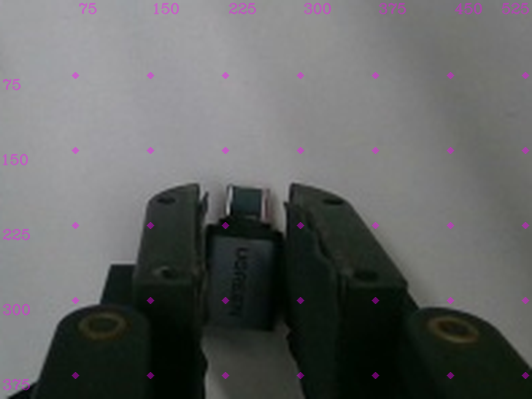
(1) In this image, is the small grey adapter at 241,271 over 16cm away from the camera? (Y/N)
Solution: N
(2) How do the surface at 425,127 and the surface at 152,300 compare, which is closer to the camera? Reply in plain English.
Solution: Looking at the surface at 425,127 and the surface at 152,300, what sits nearer the lens is the surface at 152,300.
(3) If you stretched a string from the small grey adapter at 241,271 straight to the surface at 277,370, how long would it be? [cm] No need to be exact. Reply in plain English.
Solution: The segment joining the small grey adapter at 241,271 and the surface at 277,370 has a length of 3cm.
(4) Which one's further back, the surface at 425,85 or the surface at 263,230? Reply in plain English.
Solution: Seen from the camera, of the surface at 425,85 and the surface at 263,230 the further one is the surface at 425,85.
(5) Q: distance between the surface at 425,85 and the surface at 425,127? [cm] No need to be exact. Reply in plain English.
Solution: The real-world distance between the surface at 425,85 and the surface at 425,127 is approximately 1cm.
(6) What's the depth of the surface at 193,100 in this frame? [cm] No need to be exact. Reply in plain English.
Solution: The depth of the surface at 193,100 is 12cm.
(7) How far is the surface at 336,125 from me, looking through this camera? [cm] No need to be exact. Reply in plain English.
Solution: Seen from the camera, the surface at 336,125 lies at a depth of 12cm.
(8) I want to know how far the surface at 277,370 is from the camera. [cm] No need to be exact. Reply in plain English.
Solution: Along the camera's viewing axis, the surface at 277,370 is 11cm out.
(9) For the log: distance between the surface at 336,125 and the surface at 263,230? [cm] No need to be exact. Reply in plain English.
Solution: Between the surface at 336,125 and the surface at 263,230, the distance is 4cm.
